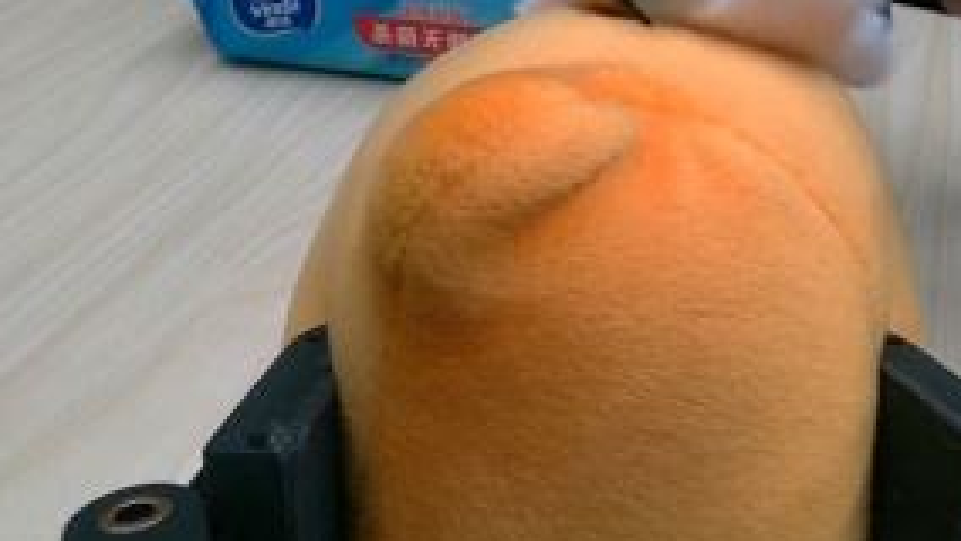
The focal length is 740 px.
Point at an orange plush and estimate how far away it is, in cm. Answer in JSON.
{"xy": [604, 278], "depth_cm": 6.8}
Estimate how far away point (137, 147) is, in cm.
26.3
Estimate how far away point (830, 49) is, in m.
0.095
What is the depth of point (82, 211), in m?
0.237
